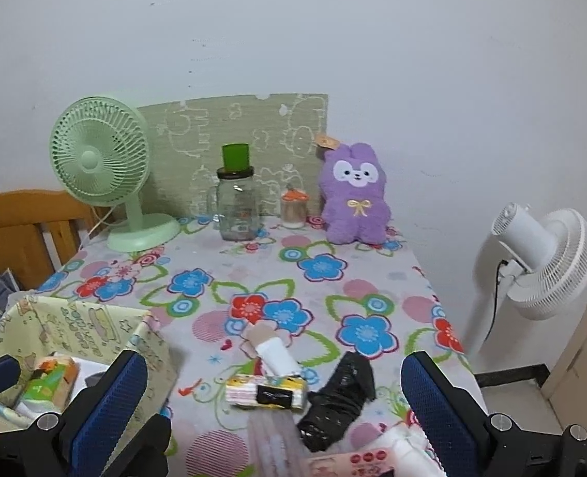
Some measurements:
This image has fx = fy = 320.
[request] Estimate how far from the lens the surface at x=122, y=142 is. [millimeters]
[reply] 469
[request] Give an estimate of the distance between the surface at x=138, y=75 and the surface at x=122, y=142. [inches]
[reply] 10.6
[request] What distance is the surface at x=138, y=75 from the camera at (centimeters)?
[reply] 61.1
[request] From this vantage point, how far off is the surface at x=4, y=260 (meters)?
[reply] 0.789
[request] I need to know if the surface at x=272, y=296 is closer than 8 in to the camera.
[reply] No
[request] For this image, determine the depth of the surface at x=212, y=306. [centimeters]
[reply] 43.8
